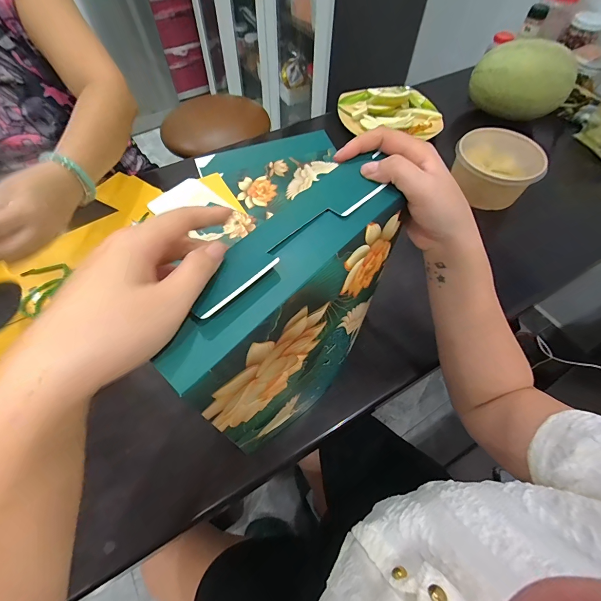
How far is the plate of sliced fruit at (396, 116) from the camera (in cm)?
73.0
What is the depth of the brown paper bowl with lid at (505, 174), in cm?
58.2
